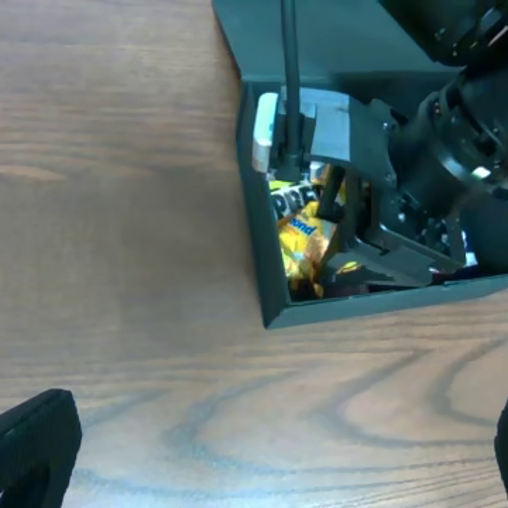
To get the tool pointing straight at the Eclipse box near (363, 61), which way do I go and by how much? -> 2.6in to the right, 1.9in up
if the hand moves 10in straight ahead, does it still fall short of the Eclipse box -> yes
